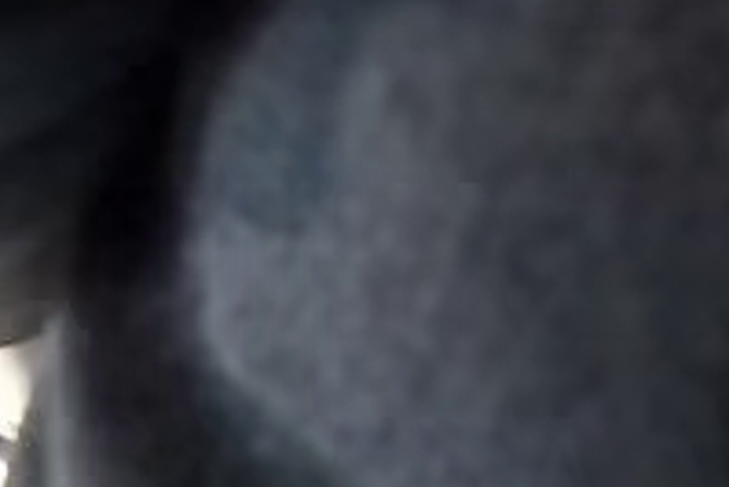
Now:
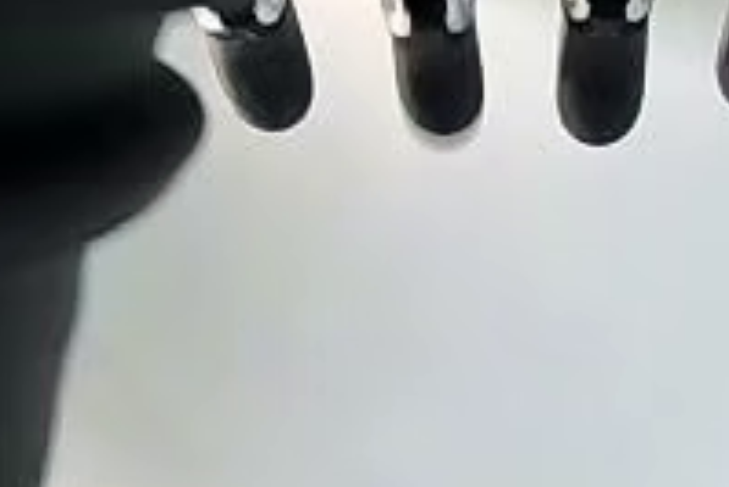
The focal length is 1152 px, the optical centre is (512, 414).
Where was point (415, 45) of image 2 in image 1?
moved
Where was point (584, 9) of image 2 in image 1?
moved
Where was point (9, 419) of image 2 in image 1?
on the gripper
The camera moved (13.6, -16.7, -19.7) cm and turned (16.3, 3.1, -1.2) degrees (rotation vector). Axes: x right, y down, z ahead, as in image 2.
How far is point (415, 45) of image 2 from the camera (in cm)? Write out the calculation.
Match in image 1: it moved, so can't triangulate
Estimated depth ≈ 19.3 cm
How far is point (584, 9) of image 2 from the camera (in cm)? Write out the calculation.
Match in image 1: it moved, so can't triangulate
Estimated depth ≈ 17.8 cm
